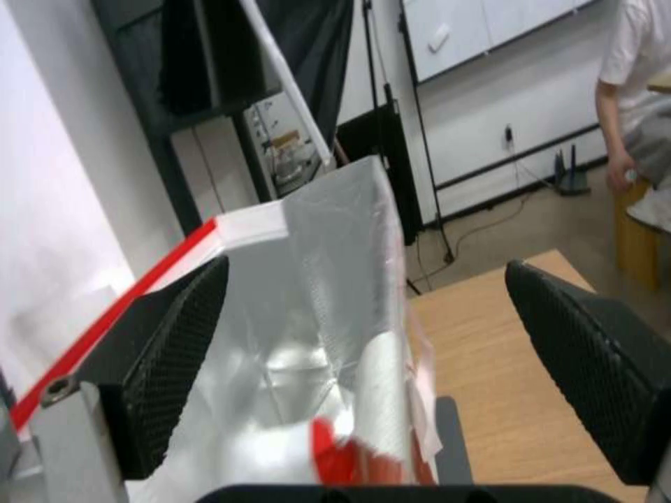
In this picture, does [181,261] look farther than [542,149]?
No

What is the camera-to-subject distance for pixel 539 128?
2.502 meters

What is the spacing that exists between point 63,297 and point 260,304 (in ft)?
2.204

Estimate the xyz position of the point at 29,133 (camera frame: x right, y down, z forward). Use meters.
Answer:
(-0.612, -0.180, 0.669)

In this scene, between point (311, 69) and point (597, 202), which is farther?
point (597, 202)

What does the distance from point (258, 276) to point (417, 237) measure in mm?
2516

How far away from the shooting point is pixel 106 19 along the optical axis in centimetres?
69.0

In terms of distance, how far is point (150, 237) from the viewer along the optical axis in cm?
81.6

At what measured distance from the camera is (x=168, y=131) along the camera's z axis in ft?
2.585

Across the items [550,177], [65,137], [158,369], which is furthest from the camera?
[550,177]

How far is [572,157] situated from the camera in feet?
8.306

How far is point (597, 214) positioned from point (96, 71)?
8.401ft

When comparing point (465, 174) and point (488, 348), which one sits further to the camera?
point (465, 174)

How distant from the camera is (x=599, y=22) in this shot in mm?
2266

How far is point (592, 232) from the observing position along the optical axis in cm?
198.8

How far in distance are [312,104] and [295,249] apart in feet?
2.667

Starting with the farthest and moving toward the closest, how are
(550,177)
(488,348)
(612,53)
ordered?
(550,177) → (612,53) → (488,348)

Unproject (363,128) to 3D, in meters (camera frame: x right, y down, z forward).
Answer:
(0.200, -0.703, 2.542)

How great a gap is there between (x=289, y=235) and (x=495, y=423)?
298mm

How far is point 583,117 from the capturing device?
2.445 m

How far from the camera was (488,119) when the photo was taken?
99.19 inches

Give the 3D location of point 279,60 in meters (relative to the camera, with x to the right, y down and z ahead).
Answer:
(-0.176, -0.441, 1.029)

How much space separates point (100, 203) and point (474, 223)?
2464mm
